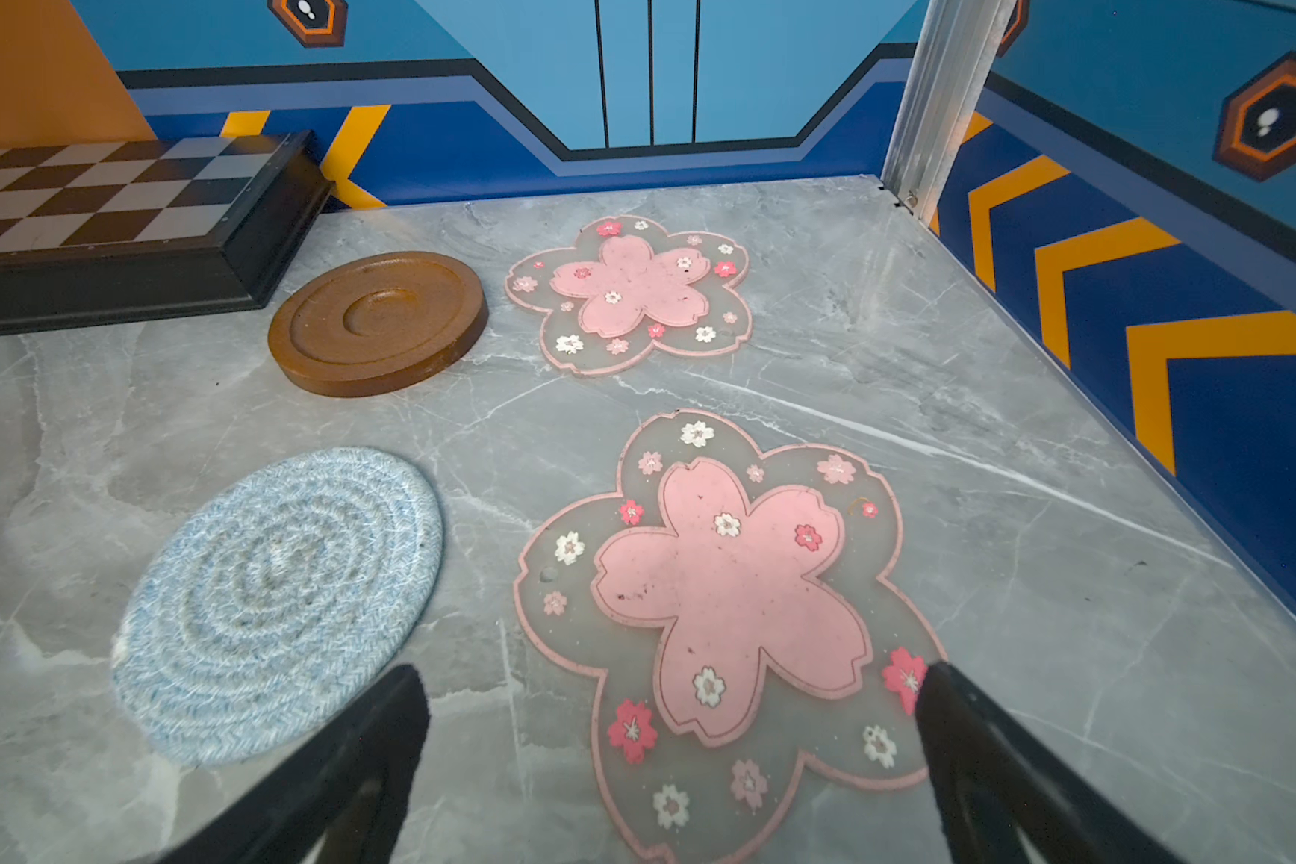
**Question:** What's the depth to the blue-grey coaster near 281,594? Give it in m. A rough figure will do. Digits only.
**Answer:** 0.18

**Question:** is the pink flower-shaped coaster near 704,588 thinner than 0.08 m across
True or false?
**Answer:** false

**Question:** Kindly provide the distance between the brown round coaster near 390,314 and the pink flower-shaped coaster near 704,588. Give it in m. A rough figure will do. Digits only.
**Answer:** 0.22

